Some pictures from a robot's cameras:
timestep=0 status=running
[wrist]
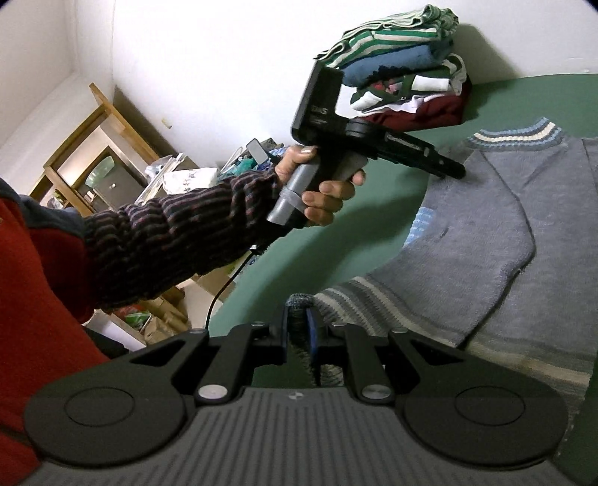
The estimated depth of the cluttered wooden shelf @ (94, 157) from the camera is 275 cm.
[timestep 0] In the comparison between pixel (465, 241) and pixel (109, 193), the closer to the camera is pixel (465, 241).
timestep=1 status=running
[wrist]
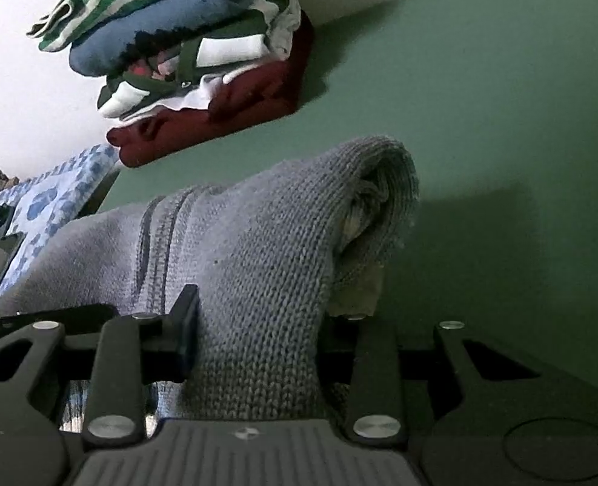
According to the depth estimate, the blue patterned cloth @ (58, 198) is 65 cm from the camera.
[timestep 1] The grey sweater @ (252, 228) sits 12 cm from the camera.
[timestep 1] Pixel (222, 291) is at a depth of 11 cm.
